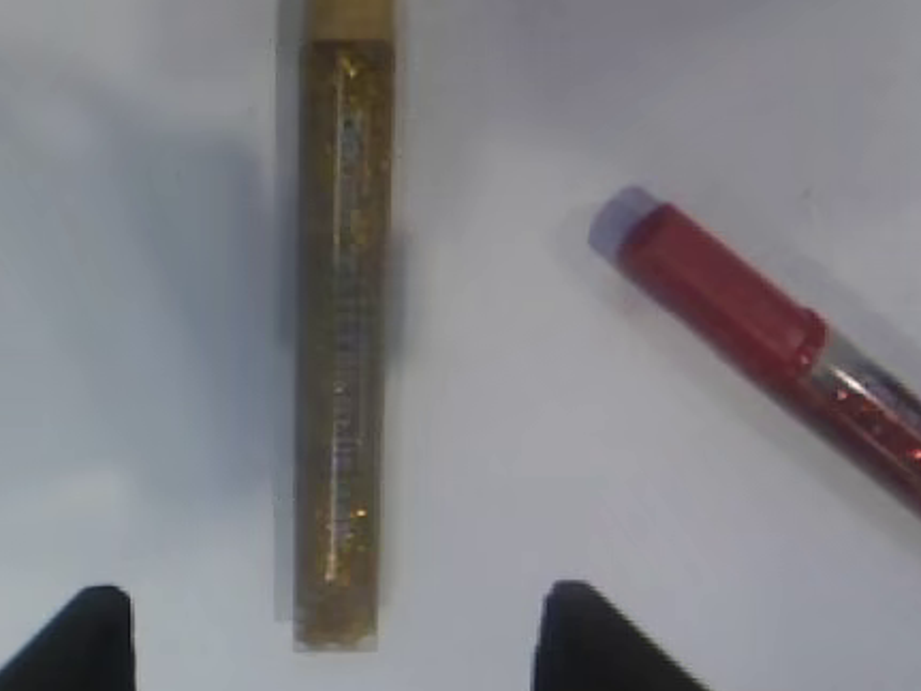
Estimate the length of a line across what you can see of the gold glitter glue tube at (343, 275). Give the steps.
Real size ≈ 1.3 cm
Edges: (300, 275), (386, 276)
Size in the image = √((386 − 300)² + (276 − 275)²) = 86 px
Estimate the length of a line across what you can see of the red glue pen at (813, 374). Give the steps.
Real size ≈ 1.4 cm
Edges: (787, 408), (843, 337)
Size in the image = √((843 − 787)² + (408 − 337)²) = 90 px
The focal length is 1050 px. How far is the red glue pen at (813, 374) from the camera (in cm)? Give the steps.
Depth = focal length × real size / size in the image = 1050 × 1.4 / 90 = 16.3 cm
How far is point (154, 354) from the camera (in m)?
0.167
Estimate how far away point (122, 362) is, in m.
0.167
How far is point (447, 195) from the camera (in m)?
0.163
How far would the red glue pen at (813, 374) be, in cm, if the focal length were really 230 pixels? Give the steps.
Depth = focal length × real size / size in the image = 230 × 1.4 / 90 = 3.6 cm
